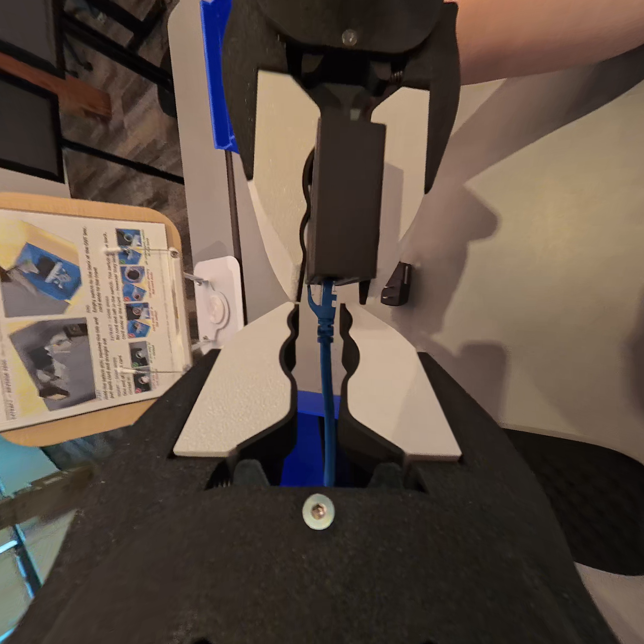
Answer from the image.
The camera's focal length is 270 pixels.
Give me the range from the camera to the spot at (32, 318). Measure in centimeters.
36.0
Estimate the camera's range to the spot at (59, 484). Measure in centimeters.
391.1
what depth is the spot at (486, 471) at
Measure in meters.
0.060
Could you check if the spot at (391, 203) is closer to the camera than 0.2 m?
yes
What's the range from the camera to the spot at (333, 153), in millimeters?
91
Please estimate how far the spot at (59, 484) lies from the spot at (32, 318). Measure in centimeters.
545.9
